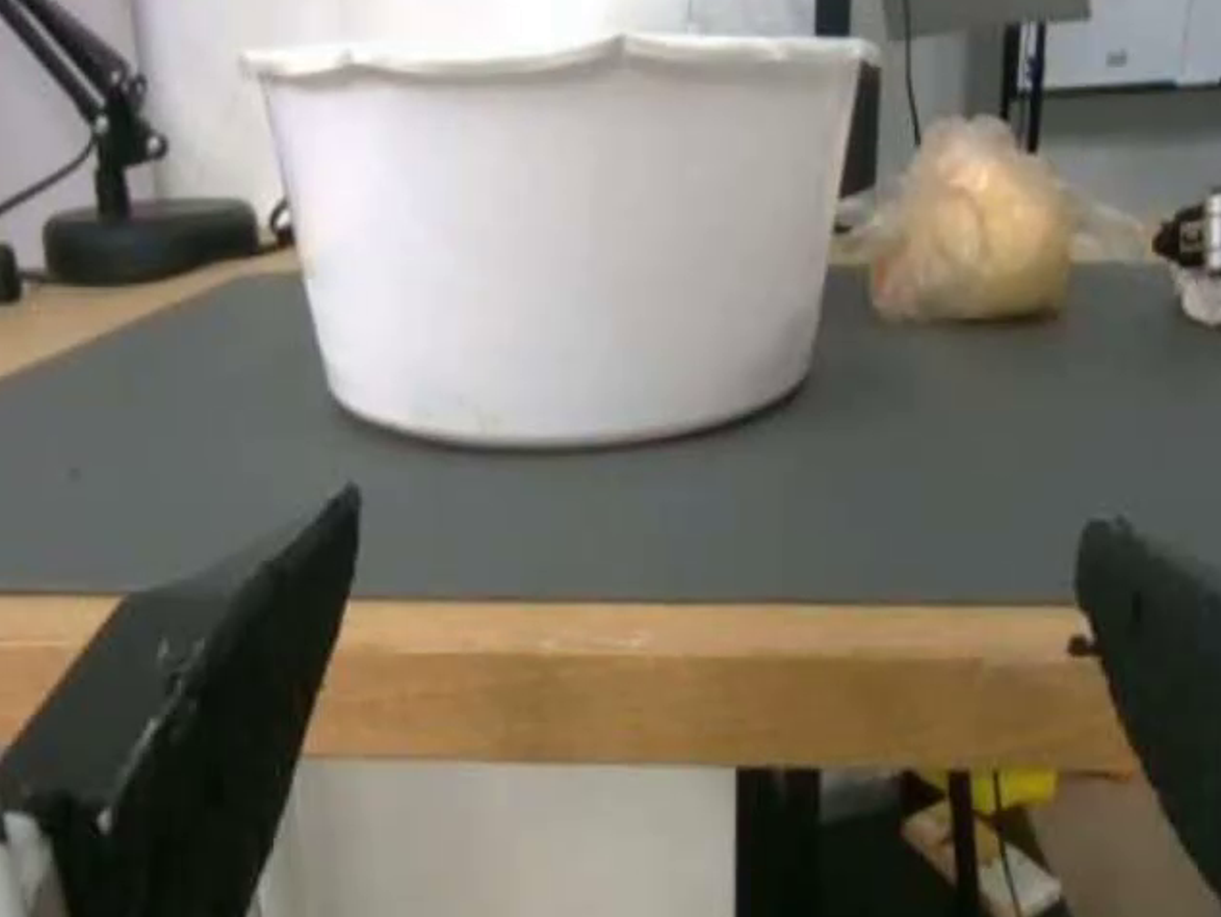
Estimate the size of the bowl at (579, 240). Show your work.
Physical size ≈ 18.4 cm
Edges: (298, 254), (831, 229)
Apparent size = √((831 - 298)² + (254 - 229)²) = 534 px
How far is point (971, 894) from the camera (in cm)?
121.5
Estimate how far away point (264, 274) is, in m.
0.625
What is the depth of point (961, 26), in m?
1.880
